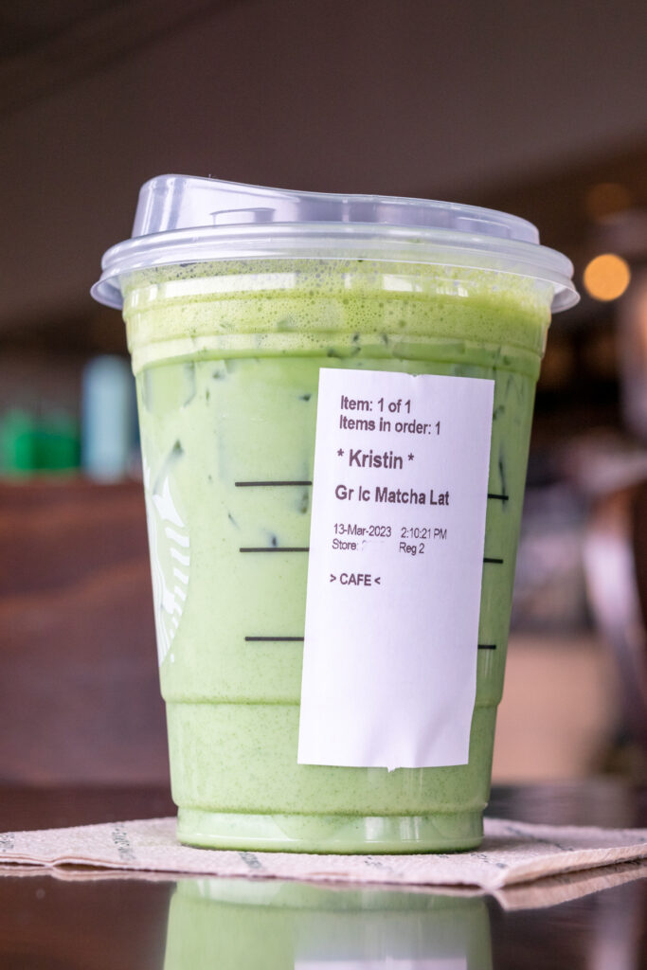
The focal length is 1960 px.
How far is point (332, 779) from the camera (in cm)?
40.3
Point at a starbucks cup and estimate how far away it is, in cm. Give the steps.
Location: (331, 500)
Opposite edges: (326, 195), (335, 850)
Span in the image = √((335 - 326)² + (850 - 195)²) = 655 px
Actual span ≈ 13.7 cm
Distance = focal length · actual span / span in the image = 1960 · 13.7 / 655 = 41.0 cm
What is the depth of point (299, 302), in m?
0.408
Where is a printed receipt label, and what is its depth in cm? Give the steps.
Location: (394, 568)
Opposite edges: (382, 766), (405, 373)
Span in the image = √((405 - 382)² + (766 - 373)²) = 394 px
Actual span ≈ 8.1 cm
Distance = focal length · actual span / span in the image = 1960 · 8.1 / 394 = 40.3 cm
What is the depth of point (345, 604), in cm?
40.1
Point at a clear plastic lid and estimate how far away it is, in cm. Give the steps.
Location: (321, 233)
Opposite edges: (134, 225), (569, 264)
Span in the image = √((569 - 134)² + (264 - 225)²) = 437 px
Actual span ≈ 9.3 cm
Distance = focal length · actual span / span in the image = 1960 · 9.3 / 437 = 41.7 cm
